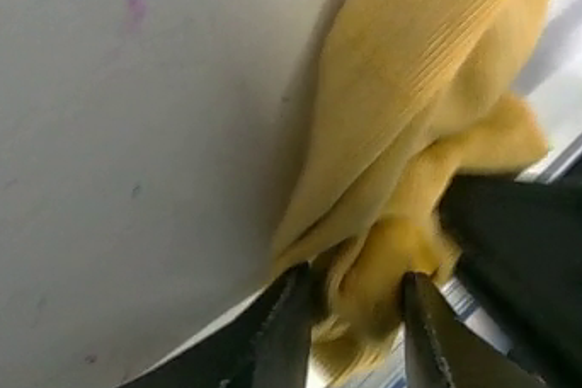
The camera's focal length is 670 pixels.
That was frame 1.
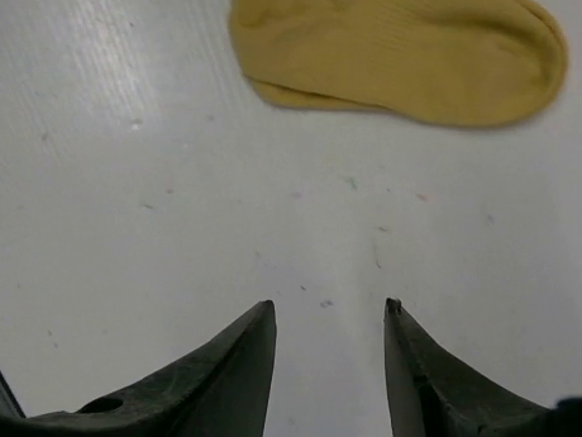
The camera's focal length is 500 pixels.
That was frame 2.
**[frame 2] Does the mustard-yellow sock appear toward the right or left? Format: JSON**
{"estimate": "right"}

